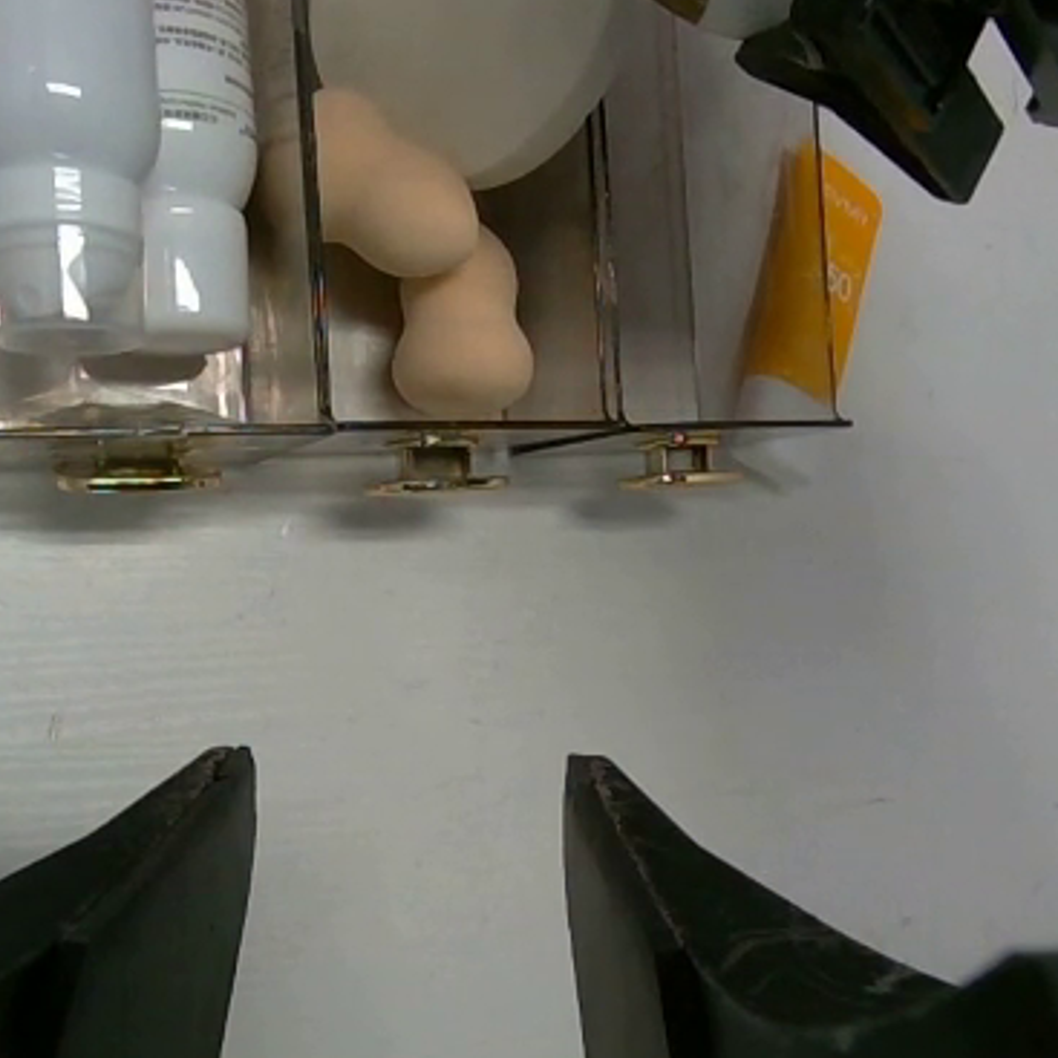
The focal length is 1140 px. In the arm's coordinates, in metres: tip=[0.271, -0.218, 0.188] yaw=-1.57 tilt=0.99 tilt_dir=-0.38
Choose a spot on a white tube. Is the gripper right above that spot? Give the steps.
White tube: at (47, 79)
Going straight down, the gripper lands at: (108, 714)
Gap right in the image ≈ -0.030 m
Gap up in the image ≈ 0.127 m
Image right, in the arm's axes = (cos(yaw), sin(yaw)) = (cos(-1.57), sin(-1.57)) = (0.001, -1.000)
Image up, in the arm's axes = (-sin(yaw), cos(yaw)) = (1.000, 0.001)
Move = gap right × image right + gap up × image up = -0.030 × (0.001, -1.000) + 0.127 × (1.000, 0.001) = (0.127, 0.030) m
Target = tip + move = (0.271, -0.218) + (0.127, 0.030) = (0.398, -0.188) m
Length of the move = √(0.127² + 0.030²) = 0.130 m
Lined up (within 0.02 m)? 0.130 ≥ 0.02, so no
